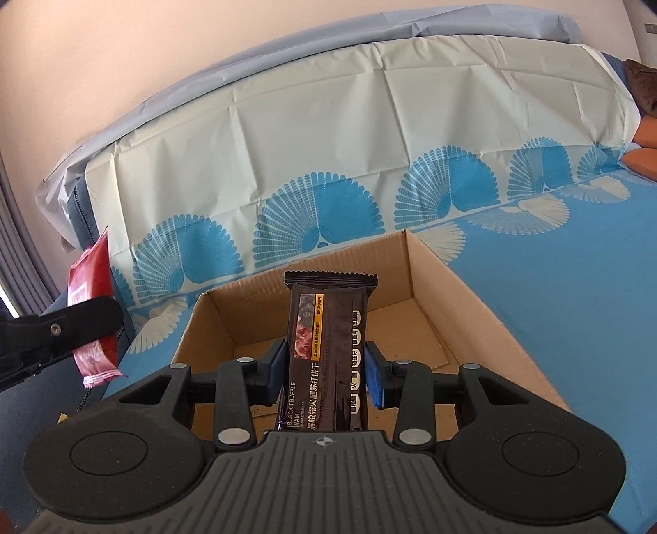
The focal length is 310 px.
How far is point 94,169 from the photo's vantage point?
54.8cm

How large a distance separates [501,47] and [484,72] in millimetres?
132

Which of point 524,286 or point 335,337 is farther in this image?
point 524,286

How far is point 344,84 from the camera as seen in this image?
21.64 inches

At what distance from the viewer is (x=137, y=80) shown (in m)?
0.593

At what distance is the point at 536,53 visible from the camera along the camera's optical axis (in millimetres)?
529

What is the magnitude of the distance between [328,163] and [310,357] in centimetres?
52.6

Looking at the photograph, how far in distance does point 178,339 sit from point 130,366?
121 millimetres

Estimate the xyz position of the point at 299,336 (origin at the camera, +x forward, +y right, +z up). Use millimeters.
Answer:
(140, -12, -28)

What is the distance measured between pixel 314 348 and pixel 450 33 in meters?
0.808

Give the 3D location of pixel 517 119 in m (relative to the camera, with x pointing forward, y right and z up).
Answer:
(0.573, 0.474, 0.384)

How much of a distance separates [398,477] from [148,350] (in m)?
0.620

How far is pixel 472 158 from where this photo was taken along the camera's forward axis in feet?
1.971

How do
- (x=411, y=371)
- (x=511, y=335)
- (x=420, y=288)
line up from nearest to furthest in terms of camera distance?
(x=411, y=371)
(x=511, y=335)
(x=420, y=288)

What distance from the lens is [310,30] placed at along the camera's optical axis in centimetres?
58.1

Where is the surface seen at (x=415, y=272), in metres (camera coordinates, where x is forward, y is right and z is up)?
(0.379, 0.115, 0.003)

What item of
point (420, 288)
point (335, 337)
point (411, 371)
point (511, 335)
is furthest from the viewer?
point (420, 288)

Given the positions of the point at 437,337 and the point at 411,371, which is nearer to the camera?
the point at 411,371

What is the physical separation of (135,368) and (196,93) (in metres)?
0.580

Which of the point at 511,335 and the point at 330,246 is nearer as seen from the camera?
the point at 511,335

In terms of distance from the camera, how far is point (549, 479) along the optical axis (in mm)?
35

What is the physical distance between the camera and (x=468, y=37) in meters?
0.529

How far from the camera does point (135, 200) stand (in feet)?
1.864
